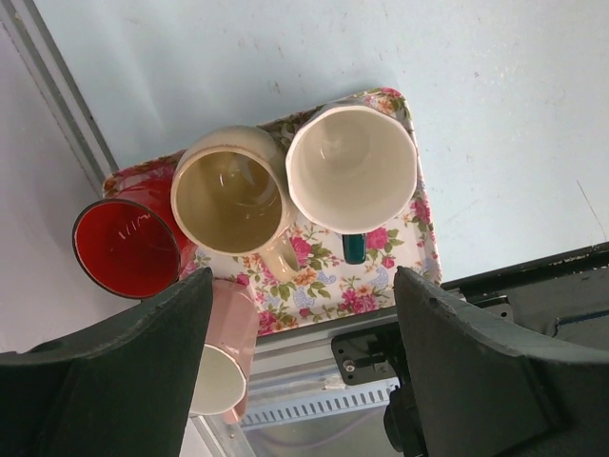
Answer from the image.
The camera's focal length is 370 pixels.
- Suppose a gust pushed the pink mug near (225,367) leftward in the camera's view. Would that bring it nearer to the red cup side to side?
- Yes
- Calling sorted(objects, key=lambda o: o.y) on pixel coordinates with y pointing down, which is last, the pink mug or the red cup?
- The pink mug
- For someone facing the camera, would it be right to tell them the pink mug is on their right compared to the red cup?
- No
- If each object's y is its pixel distance from the top edge of the image, which is nearer zero, the red cup or the pink mug?
- The red cup
